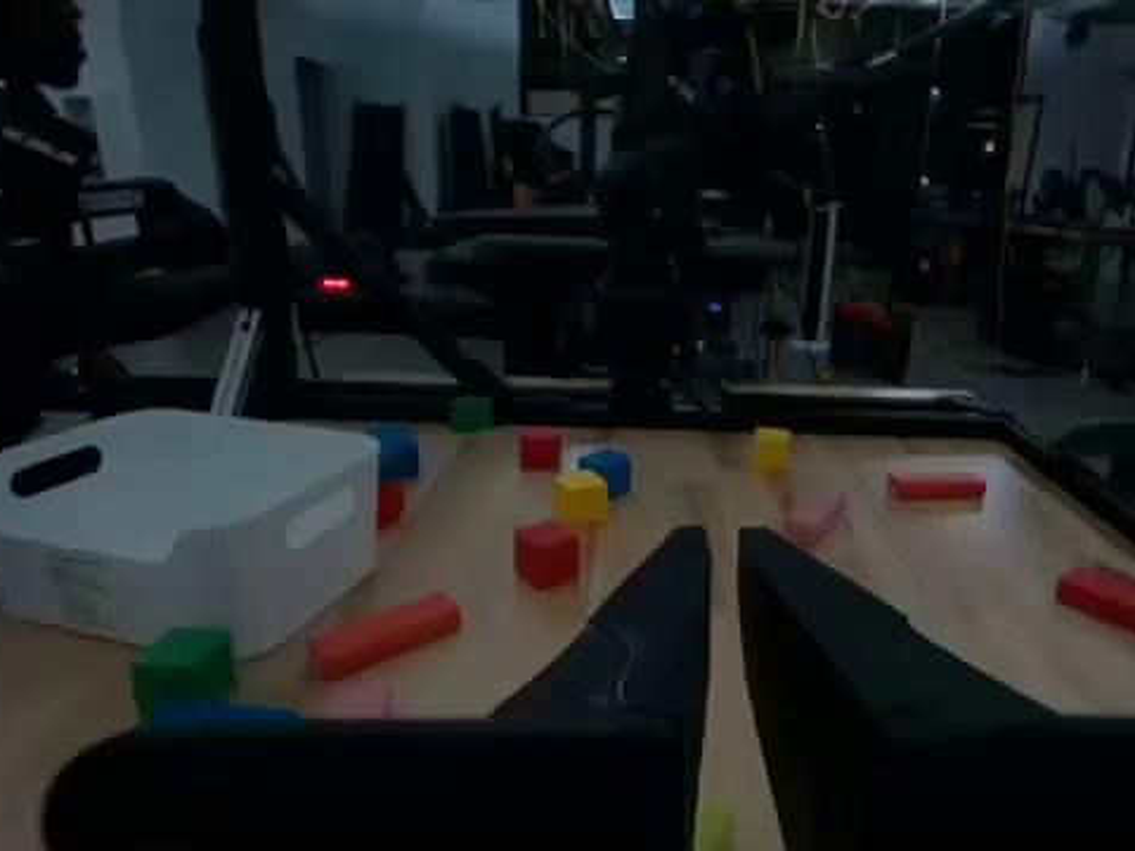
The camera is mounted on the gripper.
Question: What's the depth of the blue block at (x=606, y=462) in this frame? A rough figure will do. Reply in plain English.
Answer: About 60 cm from the camera.

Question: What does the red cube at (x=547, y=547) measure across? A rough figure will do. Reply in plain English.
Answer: Looks like 4 cm.

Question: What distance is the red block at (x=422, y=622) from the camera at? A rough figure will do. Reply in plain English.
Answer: About 41 cm.

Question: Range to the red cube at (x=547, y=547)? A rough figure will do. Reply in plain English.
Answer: 46 cm.

